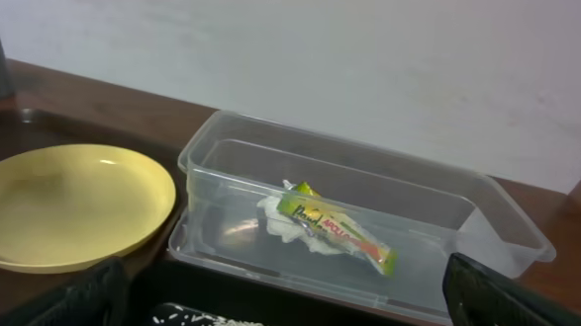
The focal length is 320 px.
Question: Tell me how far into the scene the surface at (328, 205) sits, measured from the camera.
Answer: approximately 32.4cm

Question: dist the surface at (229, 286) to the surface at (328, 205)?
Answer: approximately 12.7cm

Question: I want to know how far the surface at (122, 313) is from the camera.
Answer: approximately 9.2cm

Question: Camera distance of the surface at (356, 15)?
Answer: approximately 52.0cm

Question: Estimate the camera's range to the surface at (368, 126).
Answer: approximately 60.8cm

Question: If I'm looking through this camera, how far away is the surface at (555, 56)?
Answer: approximately 52.3cm

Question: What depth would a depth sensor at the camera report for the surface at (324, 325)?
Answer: approximately 25.0cm

